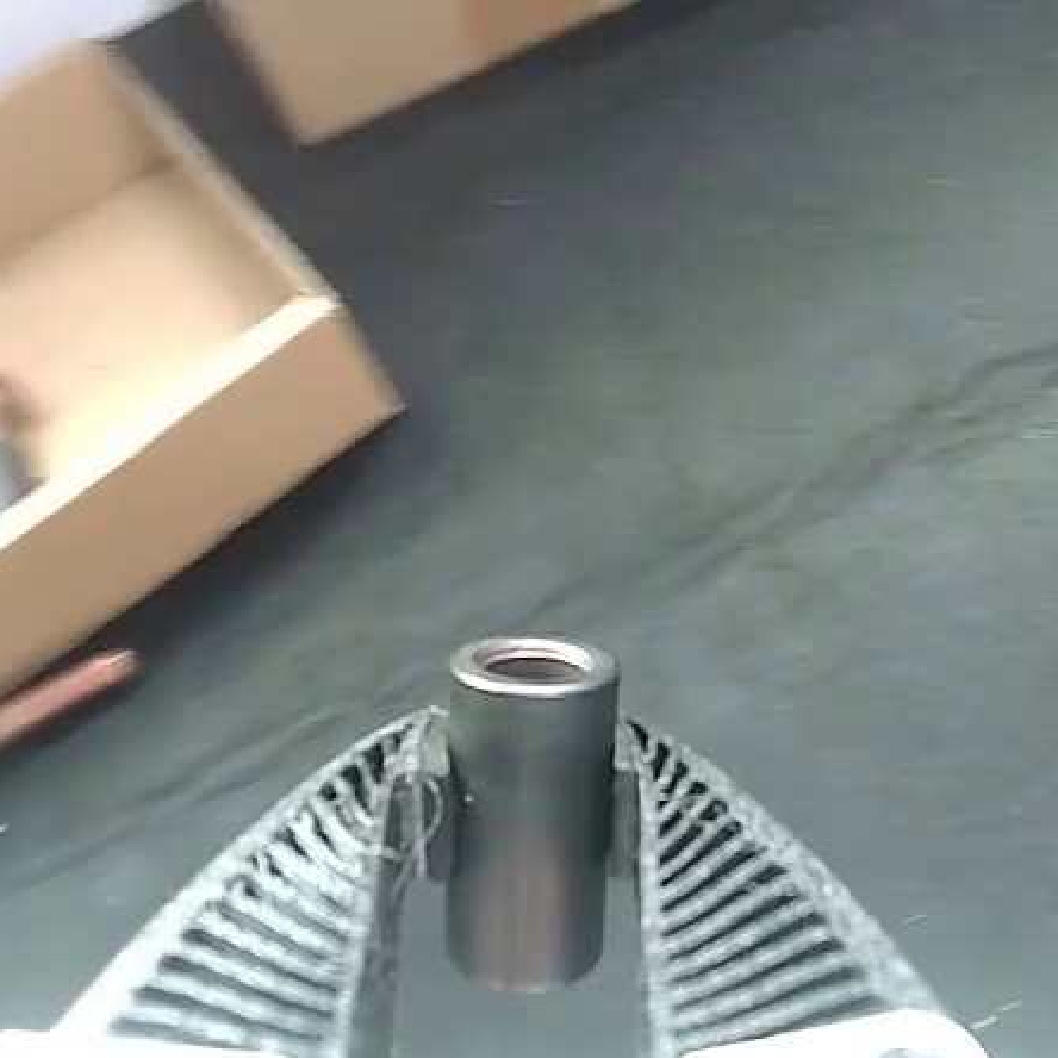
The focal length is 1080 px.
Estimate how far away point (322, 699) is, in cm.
25.3
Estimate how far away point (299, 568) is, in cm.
27.1
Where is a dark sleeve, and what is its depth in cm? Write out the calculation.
Pixel: (530, 832)
Edges: (454, 806), (613, 822)
Apparent size = √((613 - 454)² + (822 - 806)²) = 160 px
Physical size ≈ 1.8 cm
Depth = focal length × physical size / apparent size = 1080 × 1.8 / 160 = 12.2 cm
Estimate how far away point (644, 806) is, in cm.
11.2
